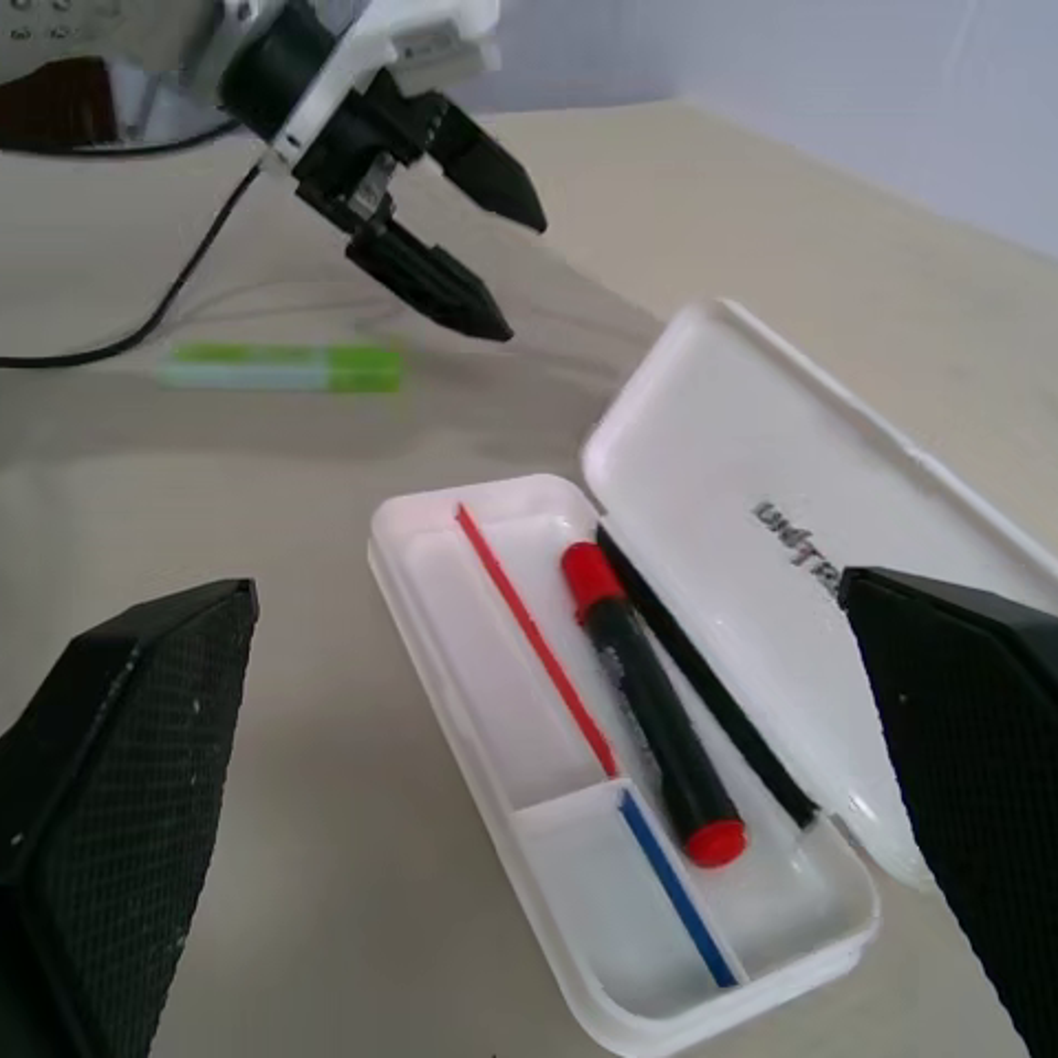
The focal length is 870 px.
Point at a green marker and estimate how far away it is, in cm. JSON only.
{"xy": [278, 366], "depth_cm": 37.5}
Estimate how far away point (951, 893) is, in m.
0.078
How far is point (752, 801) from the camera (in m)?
0.243
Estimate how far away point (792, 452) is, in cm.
26.0
